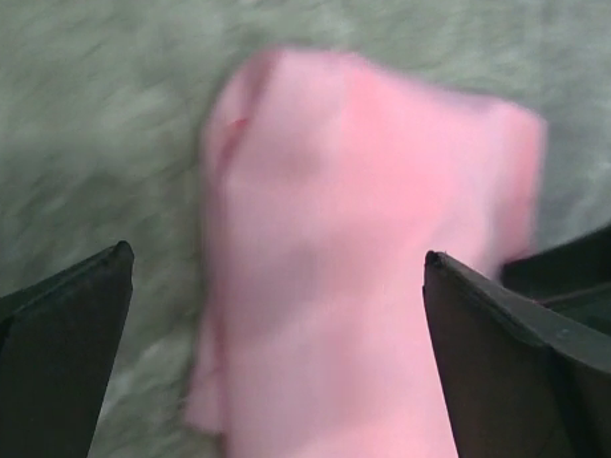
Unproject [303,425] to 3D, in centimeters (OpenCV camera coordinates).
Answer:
(-0.1, 7.5, 20.4)

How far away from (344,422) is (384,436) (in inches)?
0.93

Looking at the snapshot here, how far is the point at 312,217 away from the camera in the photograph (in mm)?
207

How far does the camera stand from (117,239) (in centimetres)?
18.1

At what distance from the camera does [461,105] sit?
27.3 cm

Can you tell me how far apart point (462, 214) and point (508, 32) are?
164 mm

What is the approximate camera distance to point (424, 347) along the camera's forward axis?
0.793 feet

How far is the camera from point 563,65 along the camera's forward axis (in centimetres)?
40.3

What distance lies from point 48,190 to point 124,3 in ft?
0.241

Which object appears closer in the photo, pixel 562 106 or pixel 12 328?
pixel 12 328

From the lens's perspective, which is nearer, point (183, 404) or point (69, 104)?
point (69, 104)

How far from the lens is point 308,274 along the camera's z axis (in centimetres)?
20.6

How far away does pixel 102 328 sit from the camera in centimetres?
12.8

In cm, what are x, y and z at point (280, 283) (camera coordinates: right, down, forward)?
(-0.9, 2.1, 20.1)

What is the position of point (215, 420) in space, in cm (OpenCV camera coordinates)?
(-3.5, 7.4, 20.5)

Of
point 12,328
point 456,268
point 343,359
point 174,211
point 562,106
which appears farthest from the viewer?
point 562,106

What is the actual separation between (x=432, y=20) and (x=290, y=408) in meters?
0.228

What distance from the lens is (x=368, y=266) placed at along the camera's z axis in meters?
0.223

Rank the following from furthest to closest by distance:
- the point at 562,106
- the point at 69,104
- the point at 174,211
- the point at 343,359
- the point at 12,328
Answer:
the point at 562,106 → the point at 343,359 → the point at 174,211 → the point at 69,104 → the point at 12,328

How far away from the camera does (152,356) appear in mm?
189

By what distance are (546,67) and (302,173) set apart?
277mm

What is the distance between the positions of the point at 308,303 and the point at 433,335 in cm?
7.3

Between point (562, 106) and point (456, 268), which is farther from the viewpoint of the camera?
point (562, 106)
